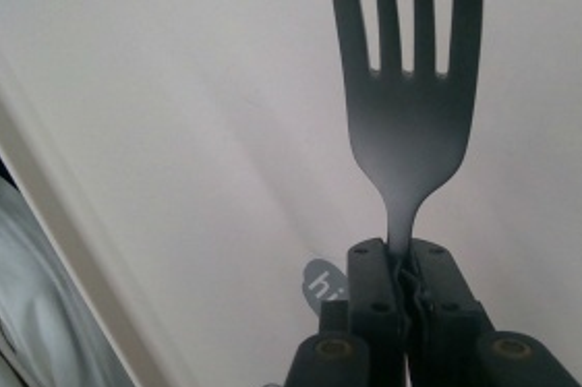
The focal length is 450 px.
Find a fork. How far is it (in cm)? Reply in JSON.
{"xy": [409, 108], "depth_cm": 9.7}
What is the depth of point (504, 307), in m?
0.17
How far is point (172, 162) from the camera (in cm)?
18.5
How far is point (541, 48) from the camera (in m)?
0.16
